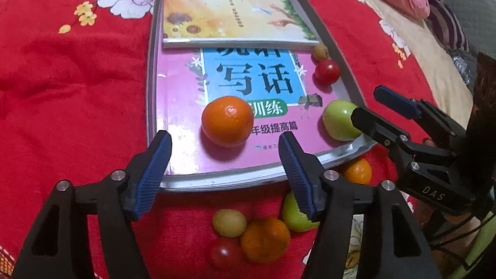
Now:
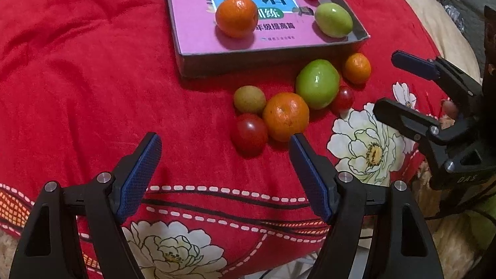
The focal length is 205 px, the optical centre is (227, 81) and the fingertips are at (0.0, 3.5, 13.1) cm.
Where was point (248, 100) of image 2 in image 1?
[227, 225]
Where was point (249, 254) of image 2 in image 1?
out of view
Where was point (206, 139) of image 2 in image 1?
[178, 258]
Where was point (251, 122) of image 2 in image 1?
[226, 249]
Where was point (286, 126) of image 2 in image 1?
[262, 256]
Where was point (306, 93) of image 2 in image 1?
[292, 221]
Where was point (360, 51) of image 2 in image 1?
[364, 157]
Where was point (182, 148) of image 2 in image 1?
[153, 264]
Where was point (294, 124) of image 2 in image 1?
[270, 255]
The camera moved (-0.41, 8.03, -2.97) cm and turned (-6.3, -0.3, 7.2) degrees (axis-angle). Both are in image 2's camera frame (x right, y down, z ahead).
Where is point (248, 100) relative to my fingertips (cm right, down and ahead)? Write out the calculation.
Same point in image 1: (227, 225)
Lens distortion: too large to triangulate
Depth ≈ 16.7 cm
Right of the camera = (x - centre x) * depth / focal length = (248 - 227) * 16.7 / 205 = 1.7 cm
Down from the camera = (y - centre y) * depth / focal length = (100 - 81) * 16.7 / 205 = 1.5 cm
Offset = (right, down, depth) - fingertips = (1.7, 1.5, 16.7) - (0.0, 3.5, 13.1) = (1.7, -2.0, 3.6) cm
Between the fingers? no
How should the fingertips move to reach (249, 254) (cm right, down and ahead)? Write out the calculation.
Same point in image 1: out of view, so can't triangulate
Depth ≈ 12.7 cm
Right of the camera ≈ 1.9 cm
Down from the camera ≈ 14.7 cm
Offset = (right, down, depth) - fingertips = (1.9, 14.7, 12.7) - (0.0, 3.5, 13.1) = (1.9, 11.2, -0.4) cm
Between the fingers? no
